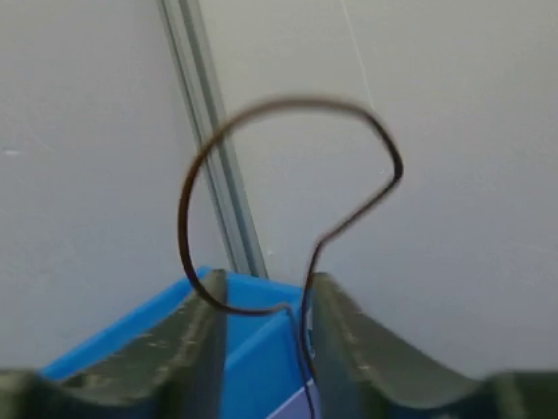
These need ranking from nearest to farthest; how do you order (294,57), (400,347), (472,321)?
(400,347)
(472,321)
(294,57)

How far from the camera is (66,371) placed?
0.427 m

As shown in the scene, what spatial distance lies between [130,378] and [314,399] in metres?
0.350

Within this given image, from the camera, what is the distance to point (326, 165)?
0.450m

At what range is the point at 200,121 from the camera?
1.798 feet

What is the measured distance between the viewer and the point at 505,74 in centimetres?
29.1

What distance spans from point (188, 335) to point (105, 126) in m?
0.452

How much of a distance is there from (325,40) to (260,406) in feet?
0.933

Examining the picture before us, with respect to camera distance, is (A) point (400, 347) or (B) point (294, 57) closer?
(A) point (400, 347)

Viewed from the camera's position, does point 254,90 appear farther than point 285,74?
Yes

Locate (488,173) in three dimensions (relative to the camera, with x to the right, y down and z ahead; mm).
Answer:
(129, -22, 324)

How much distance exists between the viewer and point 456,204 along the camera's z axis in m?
0.353

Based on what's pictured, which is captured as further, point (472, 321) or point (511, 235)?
point (472, 321)

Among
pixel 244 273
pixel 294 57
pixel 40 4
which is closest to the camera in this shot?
pixel 294 57

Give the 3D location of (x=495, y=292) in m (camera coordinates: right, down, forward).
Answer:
(0.147, 0.056, 0.356)

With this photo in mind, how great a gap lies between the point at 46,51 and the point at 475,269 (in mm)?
404

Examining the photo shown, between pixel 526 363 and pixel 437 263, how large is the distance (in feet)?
0.292

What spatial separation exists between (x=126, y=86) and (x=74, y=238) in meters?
0.157

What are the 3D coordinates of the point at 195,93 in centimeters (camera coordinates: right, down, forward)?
(-8.5, -11.8, 53.6)

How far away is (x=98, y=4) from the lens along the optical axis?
19.18 inches

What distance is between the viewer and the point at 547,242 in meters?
0.309

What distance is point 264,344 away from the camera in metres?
0.402

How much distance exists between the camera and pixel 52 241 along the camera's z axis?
499 mm
